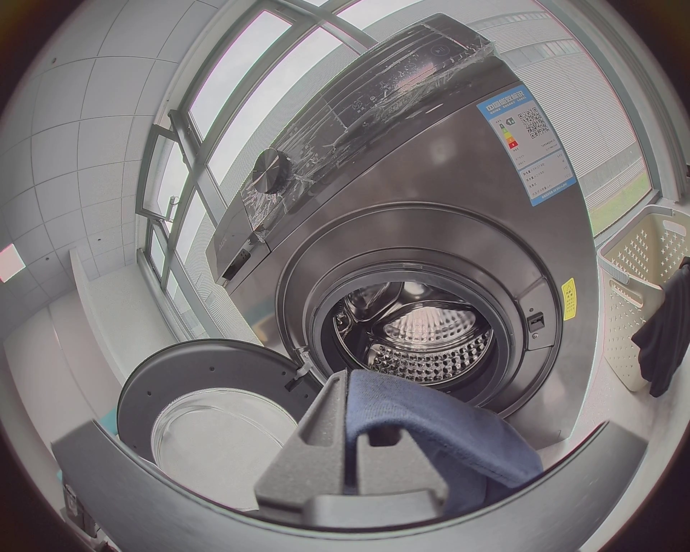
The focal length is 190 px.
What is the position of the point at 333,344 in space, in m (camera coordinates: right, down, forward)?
(-0.025, 0.142, 0.373)

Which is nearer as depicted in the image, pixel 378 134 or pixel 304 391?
pixel 378 134

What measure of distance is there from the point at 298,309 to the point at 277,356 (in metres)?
0.111

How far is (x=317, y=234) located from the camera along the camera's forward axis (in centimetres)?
23.7

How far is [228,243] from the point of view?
0.306 m

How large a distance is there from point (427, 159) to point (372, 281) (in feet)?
0.489

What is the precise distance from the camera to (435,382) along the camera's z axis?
0.351m

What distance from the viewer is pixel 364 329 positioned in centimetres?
62.9

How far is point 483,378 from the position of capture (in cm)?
24.5

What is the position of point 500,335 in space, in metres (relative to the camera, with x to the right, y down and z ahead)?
(0.196, 0.075, 0.188)

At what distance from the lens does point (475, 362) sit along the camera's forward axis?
0.295m

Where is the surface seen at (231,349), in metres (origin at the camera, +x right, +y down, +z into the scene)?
(-0.201, 0.130, 0.286)

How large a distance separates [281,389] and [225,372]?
0.350 feet

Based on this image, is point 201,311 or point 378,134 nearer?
point 378,134

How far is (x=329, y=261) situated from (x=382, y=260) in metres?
0.074

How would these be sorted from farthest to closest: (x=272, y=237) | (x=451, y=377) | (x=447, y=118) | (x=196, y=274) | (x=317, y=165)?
(x=196, y=274), (x=451, y=377), (x=272, y=237), (x=317, y=165), (x=447, y=118)

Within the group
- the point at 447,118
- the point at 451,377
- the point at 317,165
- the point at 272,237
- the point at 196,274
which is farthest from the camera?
the point at 196,274

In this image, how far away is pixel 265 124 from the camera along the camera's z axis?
3.329 feet

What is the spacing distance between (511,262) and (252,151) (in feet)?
5.151

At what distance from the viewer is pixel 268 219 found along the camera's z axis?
247 millimetres

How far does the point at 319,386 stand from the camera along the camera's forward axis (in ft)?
1.184

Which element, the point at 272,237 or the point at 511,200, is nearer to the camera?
the point at 511,200

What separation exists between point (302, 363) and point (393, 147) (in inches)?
15.88
